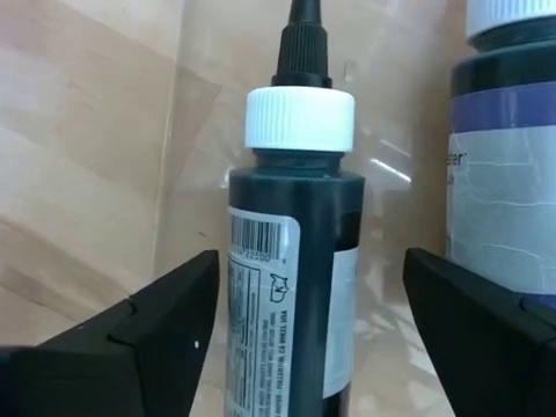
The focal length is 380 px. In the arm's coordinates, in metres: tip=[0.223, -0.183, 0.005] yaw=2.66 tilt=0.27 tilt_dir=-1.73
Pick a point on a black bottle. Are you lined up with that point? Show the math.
Black bottle: at (293, 266)
Spot straight below the gripper: (320, 270)
Offset right in the image ≈ -0.006 m
Offset up in the image ≈ 0.008 m
Image right, in the arm's axes = (cos(yaw), sin(yaw)) = (cos(2.66), sin(2.66)) = (-0.886, 0.463)
Image up, in the arm's axes = (-sin(yaw), cos(yaw)) = (-0.463, -0.886)
Move = offset right × image right + offset up × image up = -0.006 × (-0.886, 0.463) + 0.008 × (-0.463, -0.886) = (0.002, -0.010) m
Target = tip + move = (0.223, -0.183) + (0.002, -0.010) = (0.225, -0.193) m
Distance to move = √(0.002² + (-0.010)²) = 0.010 m
Lined up (within 0.02 m)? 0.010 < 0.02, so yes
